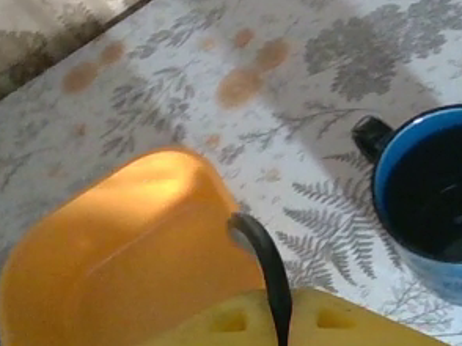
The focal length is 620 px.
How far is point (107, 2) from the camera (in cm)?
62.5
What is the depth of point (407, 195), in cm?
35.2
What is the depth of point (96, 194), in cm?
42.0
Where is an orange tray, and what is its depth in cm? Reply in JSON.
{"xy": [134, 255], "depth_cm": 44.7}
